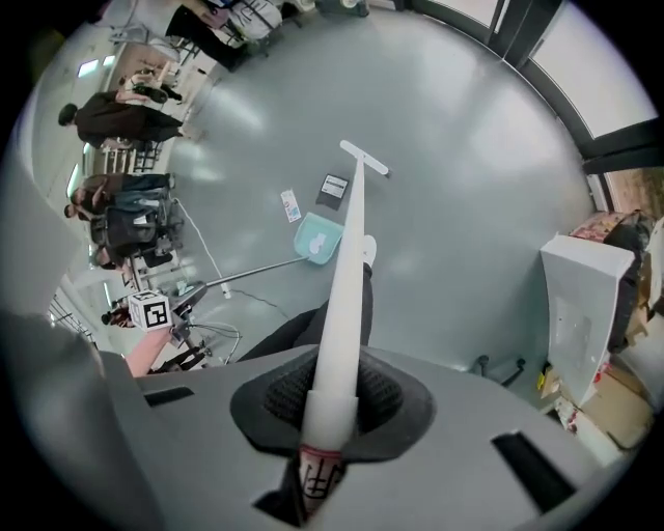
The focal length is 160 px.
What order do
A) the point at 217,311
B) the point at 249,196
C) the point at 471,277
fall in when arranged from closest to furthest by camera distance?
the point at 471,277
the point at 249,196
the point at 217,311

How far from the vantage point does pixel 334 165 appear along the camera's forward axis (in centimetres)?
80.3

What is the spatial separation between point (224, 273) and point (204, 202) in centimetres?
79.7

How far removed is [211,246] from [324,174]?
4.713 ft

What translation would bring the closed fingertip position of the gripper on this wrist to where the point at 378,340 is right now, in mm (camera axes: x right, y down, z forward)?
(296, 452, 860)

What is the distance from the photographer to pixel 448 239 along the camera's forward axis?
0.686 meters

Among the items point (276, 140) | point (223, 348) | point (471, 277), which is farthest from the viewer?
point (223, 348)

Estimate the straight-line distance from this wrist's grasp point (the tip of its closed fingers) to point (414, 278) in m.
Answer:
0.819

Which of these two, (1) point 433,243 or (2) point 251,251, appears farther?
(2) point 251,251

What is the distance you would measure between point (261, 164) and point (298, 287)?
94.6cm

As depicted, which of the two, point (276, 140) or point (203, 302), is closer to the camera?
point (276, 140)

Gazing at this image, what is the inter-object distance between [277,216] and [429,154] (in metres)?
0.976

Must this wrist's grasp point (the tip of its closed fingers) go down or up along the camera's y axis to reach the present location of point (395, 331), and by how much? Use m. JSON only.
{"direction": "down", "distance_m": 0.365}

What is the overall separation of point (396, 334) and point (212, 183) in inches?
81.55

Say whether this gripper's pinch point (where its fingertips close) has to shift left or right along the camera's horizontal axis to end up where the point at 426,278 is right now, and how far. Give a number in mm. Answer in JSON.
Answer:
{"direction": "right", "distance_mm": 503}

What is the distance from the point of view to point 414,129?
0.603 metres

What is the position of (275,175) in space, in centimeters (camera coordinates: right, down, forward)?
(-40.4, -60.9, 95.1)

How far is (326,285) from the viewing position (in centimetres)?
100.8

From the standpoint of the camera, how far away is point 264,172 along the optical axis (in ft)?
3.210

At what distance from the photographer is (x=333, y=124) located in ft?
2.423

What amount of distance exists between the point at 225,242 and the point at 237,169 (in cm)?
66.5

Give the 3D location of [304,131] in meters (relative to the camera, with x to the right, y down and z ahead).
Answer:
(-0.190, -0.845, 0.805)

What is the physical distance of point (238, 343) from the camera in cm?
170.5

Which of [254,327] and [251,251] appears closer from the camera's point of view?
[251,251]

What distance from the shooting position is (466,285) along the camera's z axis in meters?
0.697

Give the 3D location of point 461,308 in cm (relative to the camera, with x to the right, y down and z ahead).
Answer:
(71.5, 24.7, 73.0)

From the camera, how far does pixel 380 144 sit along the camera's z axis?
0.689 m
